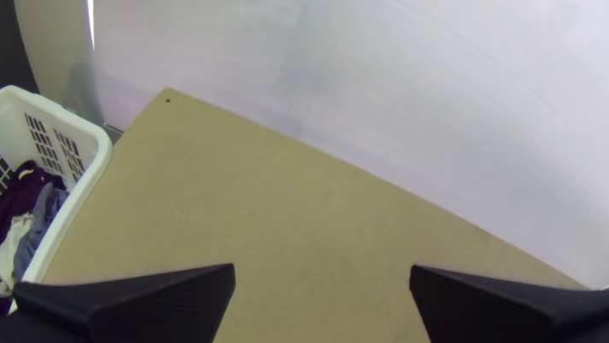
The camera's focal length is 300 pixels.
[request] Tell me the distance from the viewpoint to the surface at (214, 284). Reply in plain English.
[reply] The surface at (214, 284) sits about 0.087 m away.
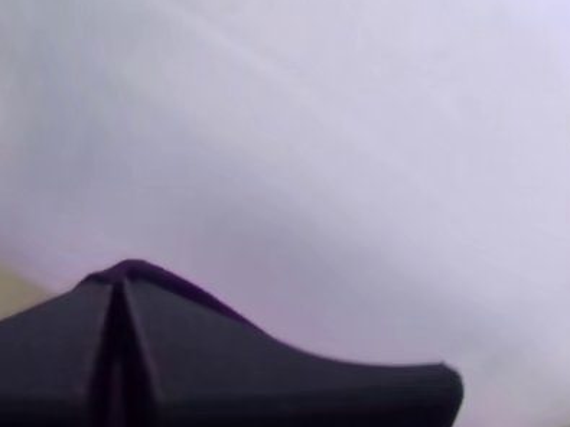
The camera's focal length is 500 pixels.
[request] Tell me the distance from the viewpoint to the surface at (182, 56). Reply in plain English.
[reply] The surface at (182, 56) sits about 0.383 m away.
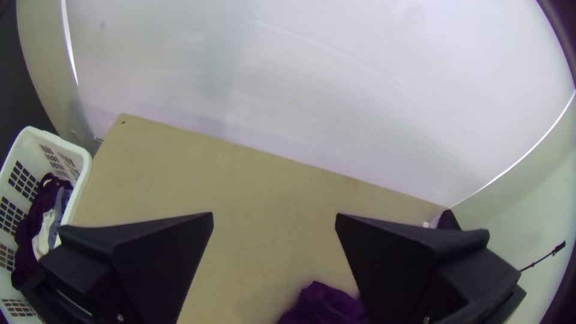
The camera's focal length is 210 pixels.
[request] Tell me the distance from the viewpoint to the surface at (347, 35). Reply in plain English.
[reply] The surface at (347, 35) sits about 0.331 m away.
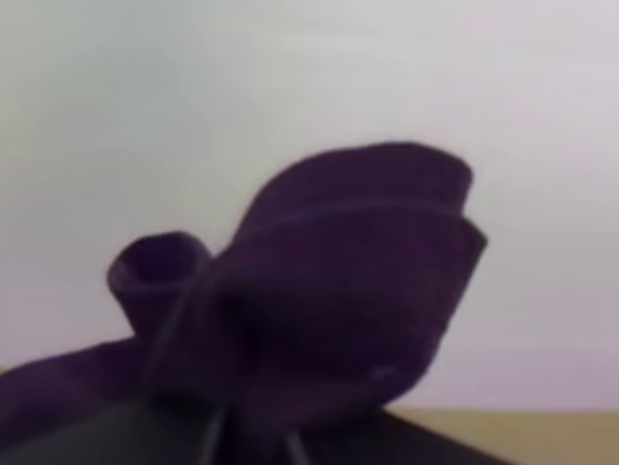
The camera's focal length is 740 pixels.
[request] Tell me the distance from the viewpoint to the surface at (211, 89). Reply in plain English.
[reply] The surface at (211, 89) sits about 0.549 m away.
